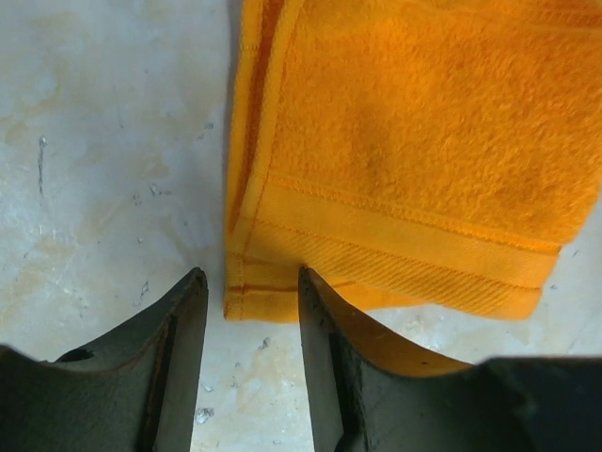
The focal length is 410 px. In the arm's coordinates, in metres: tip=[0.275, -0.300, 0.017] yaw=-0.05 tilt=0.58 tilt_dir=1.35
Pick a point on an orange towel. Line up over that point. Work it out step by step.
Orange towel: pixel (428, 110)
Where the gripper would land: (250, 276)
Offset right in the image ≈ 0.057 m
Offset up in the image ≈ 0.059 m
Image right, in the arm's axes = (cos(yaw), sin(yaw)) = (cos(-0.05), sin(-0.05)) = (0.999, -0.050)
Image up, in the arm's axes = (-sin(yaw), cos(yaw)) = (0.050, 0.999)
Move = offset right × image right + offset up × image up = 0.057 × (0.999, -0.050) + 0.059 × (0.050, 0.999) = (0.060, 0.056) m
Target = tip + move = (0.275, -0.300) + (0.060, 0.056) = (0.335, -0.244) m
Length of the move = √(0.060² + 0.056²) = 0.082 m
Lined up to begin with (within 0.02 m)? 0.082 ≥ 0.02, so no
